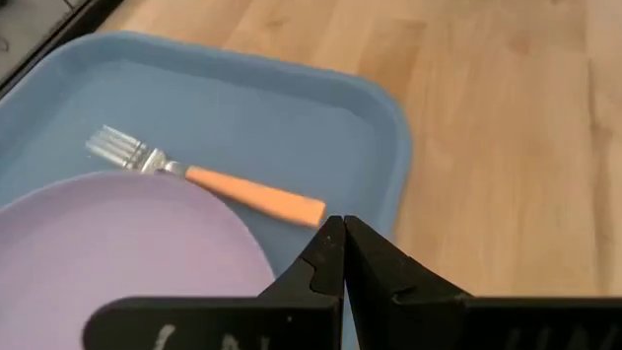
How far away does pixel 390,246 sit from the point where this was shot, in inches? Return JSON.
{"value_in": 3}
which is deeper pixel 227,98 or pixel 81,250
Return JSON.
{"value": "pixel 227,98"}
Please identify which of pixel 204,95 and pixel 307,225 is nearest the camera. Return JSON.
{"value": "pixel 307,225"}
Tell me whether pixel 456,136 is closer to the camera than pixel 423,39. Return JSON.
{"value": true}
